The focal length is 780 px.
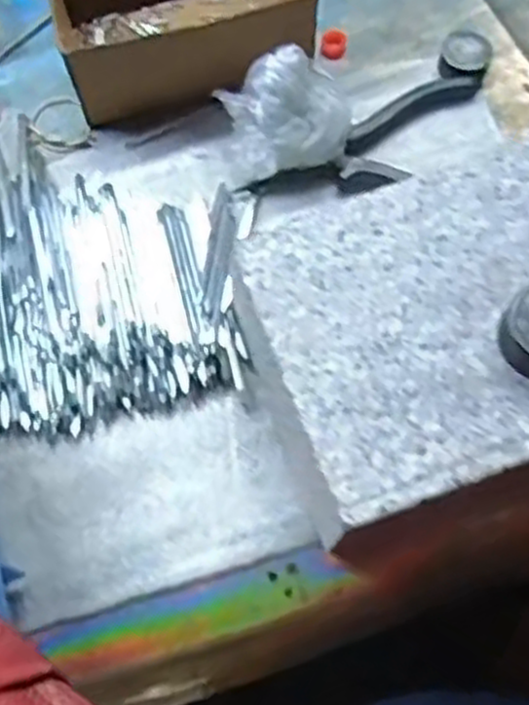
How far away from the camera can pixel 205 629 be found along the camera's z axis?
0.389 metres

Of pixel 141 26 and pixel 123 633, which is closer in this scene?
pixel 123 633

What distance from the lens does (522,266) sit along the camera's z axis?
1.168 ft

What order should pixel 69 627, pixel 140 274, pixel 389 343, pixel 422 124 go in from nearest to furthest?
pixel 389 343 < pixel 69 627 < pixel 140 274 < pixel 422 124

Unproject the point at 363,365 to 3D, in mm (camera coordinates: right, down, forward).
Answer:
(43, 5, 342)

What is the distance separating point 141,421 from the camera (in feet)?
1.352

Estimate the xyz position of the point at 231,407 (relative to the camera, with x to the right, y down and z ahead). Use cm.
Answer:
(-1.8, 2.9, 41.3)

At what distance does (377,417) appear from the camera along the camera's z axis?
333 mm

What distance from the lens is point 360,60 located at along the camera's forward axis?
0.503 m

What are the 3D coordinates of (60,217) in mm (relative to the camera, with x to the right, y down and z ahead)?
(-116, -77, 436)

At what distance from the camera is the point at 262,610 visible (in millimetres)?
391

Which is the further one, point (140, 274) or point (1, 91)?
point (1, 91)

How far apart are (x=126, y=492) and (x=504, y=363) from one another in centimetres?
19.4

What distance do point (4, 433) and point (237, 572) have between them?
0.140 meters

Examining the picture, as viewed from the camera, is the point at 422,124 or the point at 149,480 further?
the point at 422,124

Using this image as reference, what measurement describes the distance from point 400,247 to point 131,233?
153 mm

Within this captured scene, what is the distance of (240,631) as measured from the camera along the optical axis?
393 millimetres

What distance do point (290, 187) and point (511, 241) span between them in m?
0.150

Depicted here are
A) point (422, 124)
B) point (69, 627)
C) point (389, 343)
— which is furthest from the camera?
point (422, 124)

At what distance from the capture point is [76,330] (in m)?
0.412

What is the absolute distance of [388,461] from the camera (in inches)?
12.86

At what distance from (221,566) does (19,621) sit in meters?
0.100

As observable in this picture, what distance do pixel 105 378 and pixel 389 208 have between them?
17.0 cm
